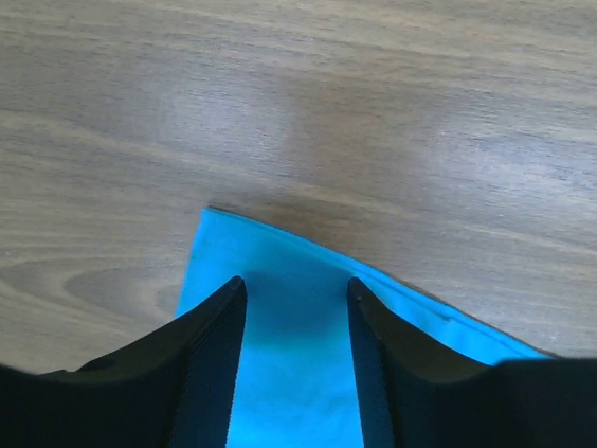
> Work out how far the spot at (499, 235) is from the camera's viewpoint. (Unit: inches) Digits only.
5.7
> Work out how far the spot at (10, 189) is from the camera's viewpoint. (Unit: inches) Digits only.
6.0
> Work out how far the spot at (356, 262) is from the camera's viewpoint. (Unit: inches) Digits only.
5.9
> Work out how far the spot at (266, 33) is from the camera's viewpoint. (Unit: inches) Digits only.
5.4
> Work out how far the spot at (397, 309) is from the camera's viewpoint. (Unit: inches) Digits only.
6.0
> Work out how far the spot at (54, 308) is from the camera's viewpoint. (Unit: inches) Digits only.
6.4
> From the spot at (499, 235), how far is the spot at (397, 309) in inches? Digits only.
1.8
> Find the depth of the spot at (242, 15). (Unit: inches) Digits only.
5.3
